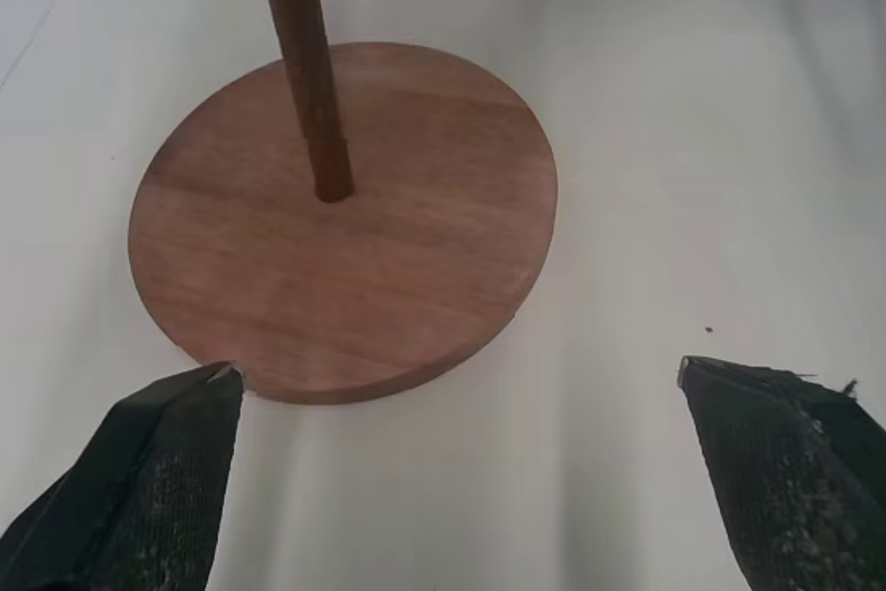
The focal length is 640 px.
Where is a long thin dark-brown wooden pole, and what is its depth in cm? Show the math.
Location: (305, 84)
Edges: (285, 68), (330, 60)
Size in pixels = √((330 - 285)² + (68 - 60)²) = 46 px
Real size ≈ 1.2 cm
Depth = focal length · real size / size in pixels = 640 · 1.2 / 46 = 16.7 cm
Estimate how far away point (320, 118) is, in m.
0.178
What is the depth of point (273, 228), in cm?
20.7
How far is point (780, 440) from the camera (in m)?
0.076
